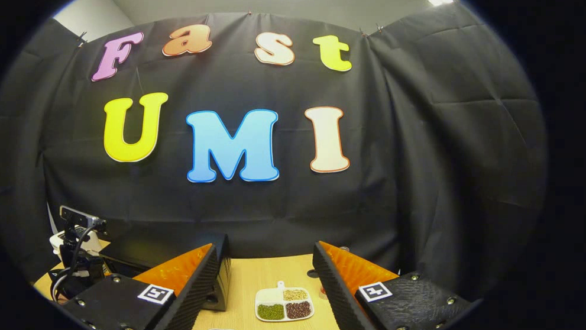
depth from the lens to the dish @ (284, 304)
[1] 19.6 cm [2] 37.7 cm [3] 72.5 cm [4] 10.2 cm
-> [2] 37.7 cm
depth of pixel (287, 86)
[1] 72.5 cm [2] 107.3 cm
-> [1] 72.5 cm
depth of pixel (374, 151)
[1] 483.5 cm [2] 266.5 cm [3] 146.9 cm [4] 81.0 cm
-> [4] 81.0 cm
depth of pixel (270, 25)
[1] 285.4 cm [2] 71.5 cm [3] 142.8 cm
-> [2] 71.5 cm
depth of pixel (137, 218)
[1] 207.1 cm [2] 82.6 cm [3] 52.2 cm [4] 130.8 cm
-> [3] 52.2 cm
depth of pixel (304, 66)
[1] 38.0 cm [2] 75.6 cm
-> [2] 75.6 cm
